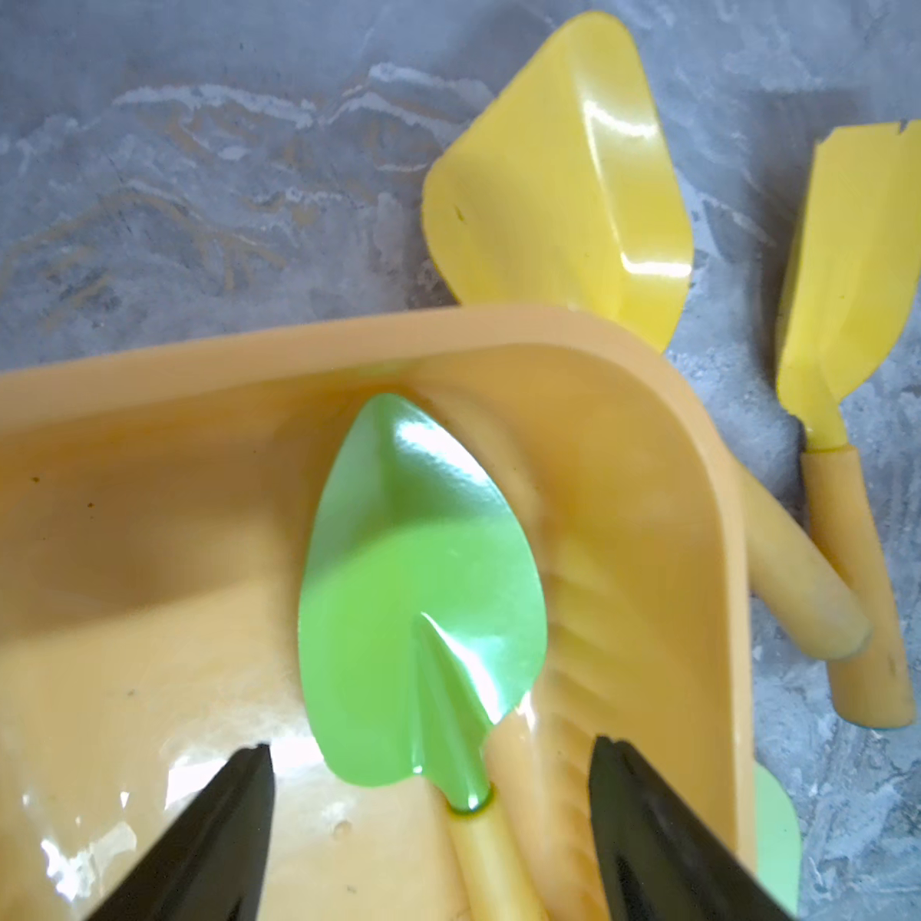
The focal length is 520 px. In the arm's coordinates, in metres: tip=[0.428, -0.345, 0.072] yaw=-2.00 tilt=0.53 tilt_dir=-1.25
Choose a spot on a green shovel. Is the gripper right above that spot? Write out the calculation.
Green shovel: pixel (422, 618)
Spot straight below the gripper: (374, 670)
Gap right in the picture ~ 0.012 m
Gap up in the picture ~ 0.011 m
Picture right, in the arm's axes = (cos(yaw), sin(yaw)) = (cos(-2.00), sin(-2.00)) = (-0.416, -0.909)
Picture up, in the arm's axes = (-sin(yaw), cos(yaw)) = (0.909, -0.416)
Move = gap right * picture right + gap up * picture up = 0.012 * (-0.416, -0.909) + 0.011 * (0.909, -0.416) = (0.005, -0.015) m
Target = tip + move = (0.428, -0.345) + (0.005, -0.015) = (0.433, -0.360) m
Length of the move = sqrt(0.005**2 + (-0.015)**2) = 0.016 m
Lined up (within 0.02 m)? 0.016 < 0.02, so yes
